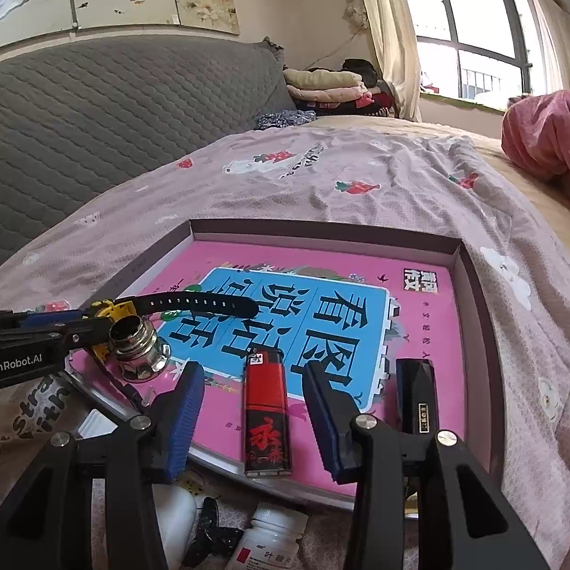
Q1. If the robot turned its wrist camera as little as possible so that the shallow box located at column 472, row 296 just slipped out of view, would it turn right or left?
A1. left

Q2. In photo terms, if a rope tied to the black case located at column 415, row 392 is pulled rightwards, does the black case located at column 415, row 392 move away from the centre or toward the centre?
A2. away from the centre

